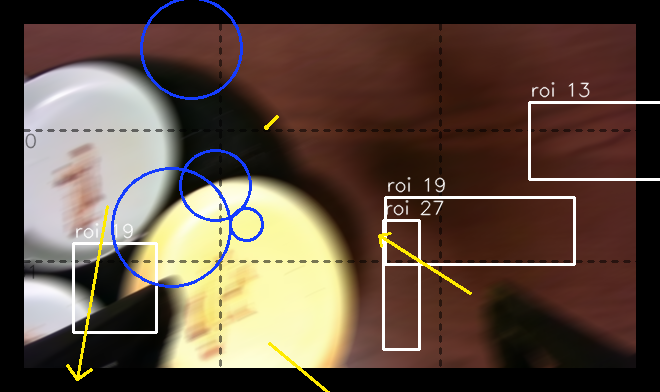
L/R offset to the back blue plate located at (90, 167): left: 22.1 cm
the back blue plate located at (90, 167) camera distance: 28.5 cm
